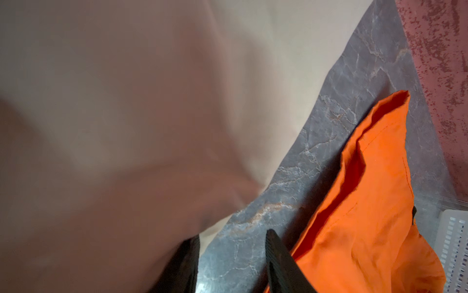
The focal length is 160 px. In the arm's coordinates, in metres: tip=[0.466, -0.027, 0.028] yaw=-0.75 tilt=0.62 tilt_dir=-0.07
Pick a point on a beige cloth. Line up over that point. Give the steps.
Beige cloth: pixel (127, 114)
Spot straight below the gripper: (219, 227)
Error right in the picture ≈ -0.048 m
Error up in the picture ≈ 0.066 m
Picture right, in the arm's axes = (cos(yaw), sin(yaw)) = (cos(-0.75), sin(-0.75)) = (0.732, -0.682)
Picture up, in the arm's axes = (-sin(yaw), cos(yaw)) = (0.682, 0.732)
Move = error right × picture right + error up × picture up = -0.048 × (0.732, -0.682) + 0.066 × (0.682, 0.732) = (0.010, 0.081) m
New position = tip + move = (0.466, -0.027) + (0.010, 0.081) = (0.476, 0.054) m
Length of the move = √(0.010² + 0.081²) = 0.082 m
Lined up before the move (within 0.02 m)? 0.082 ≥ 0.02, so no
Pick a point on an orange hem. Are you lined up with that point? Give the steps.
Orange hem: pixel (367, 190)
Spot straight below the gripper: (219, 227)
Error right in the picture ≈ 0.191 m
Error up in the picture ≈ -0.008 m (as if seen from straight overhead; perspective puts the point's pixel above the landing spot)
Picture right, in the arm's axes = (cos(yaw), sin(yaw)) = (cos(-0.75), sin(-0.75)) = (0.732, -0.682)
Picture up, in the arm's axes = (-sin(yaw), cos(yaw)) = (0.682, 0.732)
Move = error right × picture right + error up × picture up = 0.191 × (0.732, -0.682) + (-0.008) × (0.682, 0.732) = (0.134, -0.136) m
New position = tip + move = (0.466, -0.027) + (0.134, -0.136) = (0.600, -0.163) m
Length of the move = √(0.134² + (-0.136)²) = 0.191 m
Lined up (within 0.02 m)? 0.191 ≥ 0.02, so no
